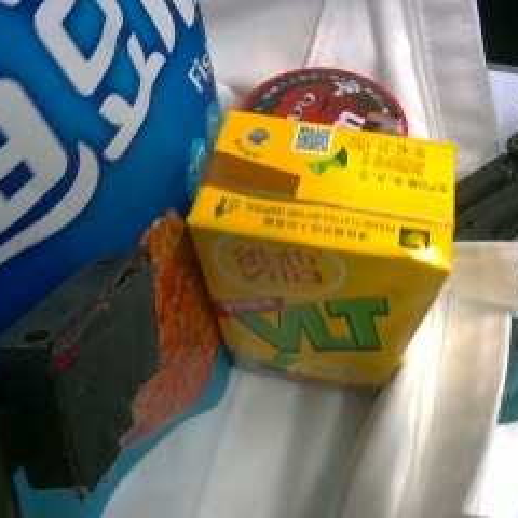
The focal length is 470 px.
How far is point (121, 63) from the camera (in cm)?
9.6
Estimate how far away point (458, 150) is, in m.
0.219
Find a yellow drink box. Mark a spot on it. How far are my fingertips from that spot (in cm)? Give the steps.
Where the fingertips would meet: pixel (335, 290), depth ≈ 11.4 cm
Yellow drink box: pixel (326, 253), depth ≈ 11.2 cm
Forward = object depth − fingertip depth = 11.2 − 11.4 = -0.2 cm
Right of the fingertips ≈ -0.2 cm
Down from the fingertips ≈ -0.9 cm
Straight-line distance = √(forward² + right² + down²) = √((-0.2)² + (-0.2)² + (-0.9)²) = 0.9 cm
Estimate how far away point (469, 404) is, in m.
0.146
